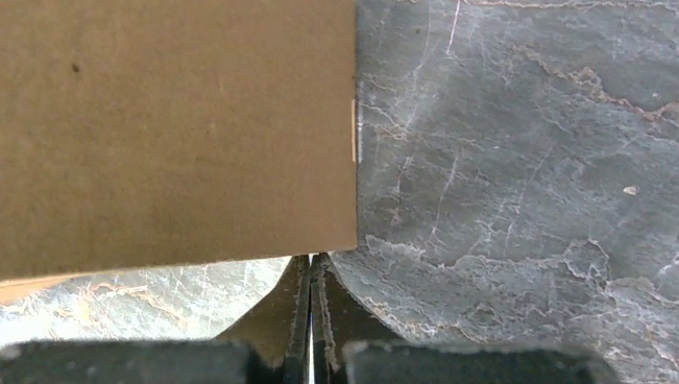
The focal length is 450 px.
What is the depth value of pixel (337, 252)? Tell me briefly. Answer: Pixel (337, 252) sits about 159 mm away.
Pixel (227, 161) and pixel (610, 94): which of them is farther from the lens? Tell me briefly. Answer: Pixel (610, 94), it's more distant.
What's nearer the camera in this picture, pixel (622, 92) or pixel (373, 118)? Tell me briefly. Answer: Should be pixel (622, 92).
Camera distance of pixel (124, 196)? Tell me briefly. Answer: Close to 70 mm.
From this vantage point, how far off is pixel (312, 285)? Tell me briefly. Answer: Somewhere near 112 mm.
